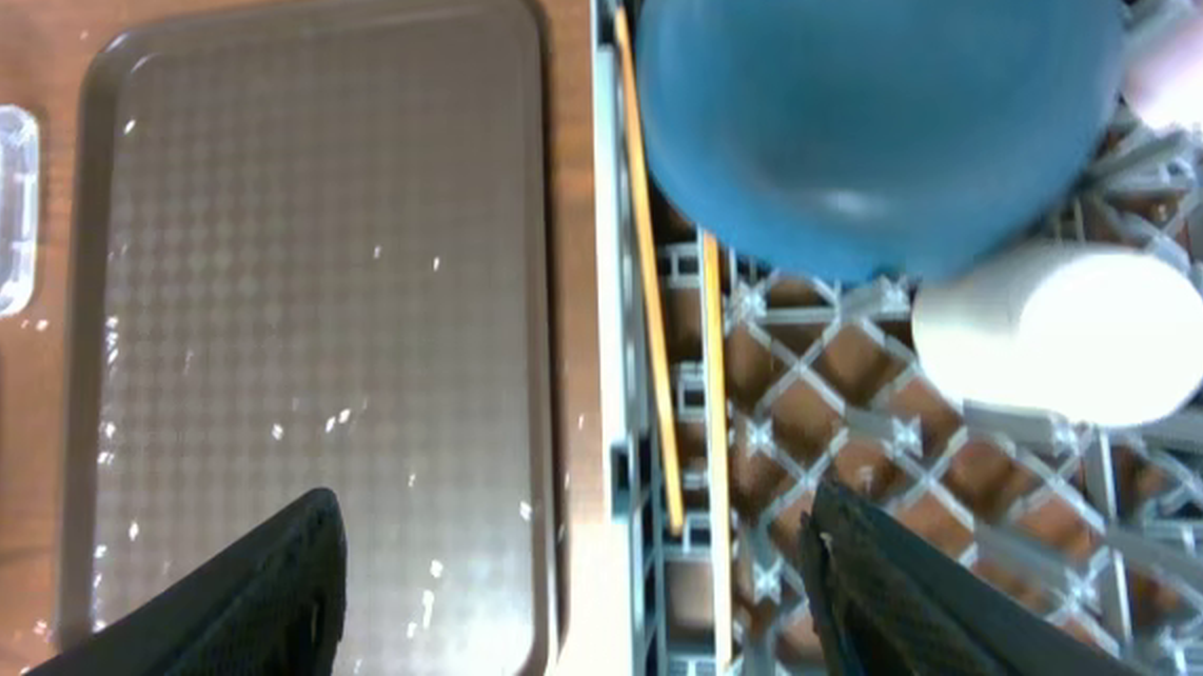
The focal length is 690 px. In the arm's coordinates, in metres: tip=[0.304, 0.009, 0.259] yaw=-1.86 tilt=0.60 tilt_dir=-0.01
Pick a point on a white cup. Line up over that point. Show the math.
White cup: at (1062, 331)
Spot straight below the gripper: (657, 438)
Offset right in the image ≈ 0.141 m
Offset up in the image ≈ 0.042 m
Image right, in the arm's axes = (cos(yaw), sin(yaw)) = (cos(-1.86), sin(-1.86)) = (-0.285, -0.958)
Image up, in the arm's axes = (-sin(yaw), cos(yaw)) = (0.958, -0.285)
Move = offset right · image right + offset up · image up = 0.141 · (-0.285, -0.958) + 0.042 · (0.958, -0.285) = (0.000, -0.147) m
Target = tip + move = (0.304, 0.009) + (0.000, -0.147) = (0.304, -0.138) m
Distance to move = √(0.000² + (-0.147)²) = 0.147 m
Lined up already (within 0.02 m)? 0.147 ≥ 0.02, so no
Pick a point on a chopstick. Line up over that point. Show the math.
Chopstick: at (622, 22)
Spot straight below the gripper: (657, 438)
Offset right in the image ≈ -0.009 m
Offset up in the image ≈ 0.177 m
Image right, in the arm's axes = (cos(yaw), sin(yaw)) = (cos(-1.86), sin(-1.86)) = (-0.285, -0.958)
Image up, in the arm's axes = (-sin(yaw), cos(yaw)) = (0.958, -0.285)
Move = offset right · image right + offset up · image up = -0.009 · (-0.285, -0.958) + 0.177 · (0.958, -0.285) = (0.172, -0.042) m
Target = tip + move = (0.304, 0.009) + (0.172, -0.042) = (0.476, -0.033) m
Distance to move = √(0.172² + (-0.042)²) = 0.177 m
Lined up already (within 0.02 m)? 0.177 ≥ 0.02, so no
